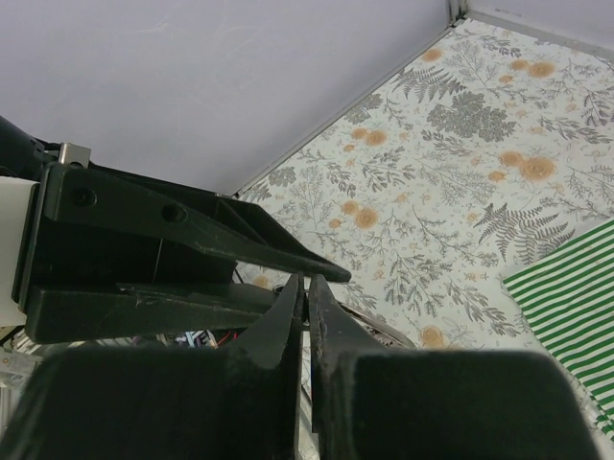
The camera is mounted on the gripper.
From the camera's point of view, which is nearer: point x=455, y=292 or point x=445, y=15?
point x=455, y=292
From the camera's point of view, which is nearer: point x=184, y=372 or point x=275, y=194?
point x=184, y=372
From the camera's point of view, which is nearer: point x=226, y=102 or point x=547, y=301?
point x=547, y=301
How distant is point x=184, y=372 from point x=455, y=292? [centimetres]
52.3 cm
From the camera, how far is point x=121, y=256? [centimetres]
15.6 cm
